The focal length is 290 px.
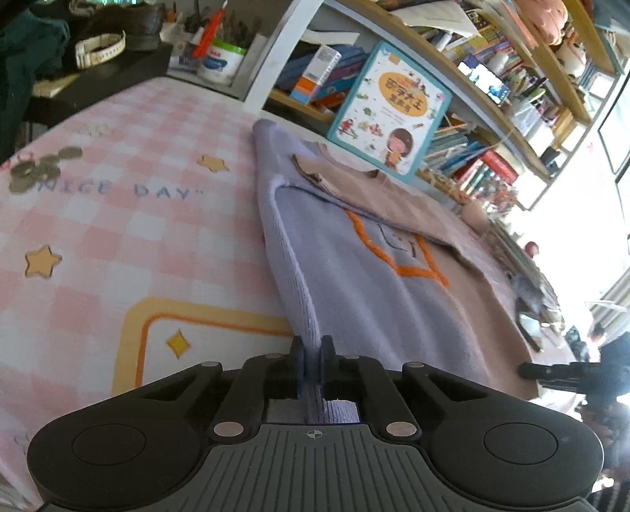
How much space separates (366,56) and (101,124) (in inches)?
23.34

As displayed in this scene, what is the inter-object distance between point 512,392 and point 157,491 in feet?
0.996

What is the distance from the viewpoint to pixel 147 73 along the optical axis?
36.7cm

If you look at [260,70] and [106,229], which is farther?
[260,70]

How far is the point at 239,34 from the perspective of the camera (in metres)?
0.554

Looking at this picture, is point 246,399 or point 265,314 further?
point 265,314

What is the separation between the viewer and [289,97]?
1.830 ft

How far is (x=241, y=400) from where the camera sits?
0.230 ft

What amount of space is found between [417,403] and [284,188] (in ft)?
0.843

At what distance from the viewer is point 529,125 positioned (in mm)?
600

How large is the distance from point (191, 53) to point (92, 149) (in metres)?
0.505

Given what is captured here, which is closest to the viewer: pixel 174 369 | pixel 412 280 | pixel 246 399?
pixel 246 399

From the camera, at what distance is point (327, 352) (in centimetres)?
11.2

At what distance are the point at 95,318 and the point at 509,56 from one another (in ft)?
3.279

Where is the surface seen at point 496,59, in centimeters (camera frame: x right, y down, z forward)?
(48.4, -56.9, 51.8)

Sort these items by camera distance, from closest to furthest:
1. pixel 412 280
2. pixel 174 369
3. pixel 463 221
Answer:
pixel 174 369, pixel 412 280, pixel 463 221

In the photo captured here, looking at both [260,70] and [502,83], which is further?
[502,83]

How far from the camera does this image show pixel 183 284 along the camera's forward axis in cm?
16.2

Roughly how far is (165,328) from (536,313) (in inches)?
28.60

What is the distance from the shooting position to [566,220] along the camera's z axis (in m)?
1.147

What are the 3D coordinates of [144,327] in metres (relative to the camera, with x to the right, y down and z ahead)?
(-0.087, 0.028, 0.130)

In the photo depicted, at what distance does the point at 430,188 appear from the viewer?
29.35 inches

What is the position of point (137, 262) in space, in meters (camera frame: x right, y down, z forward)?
(-0.107, -0.006, 0.153)
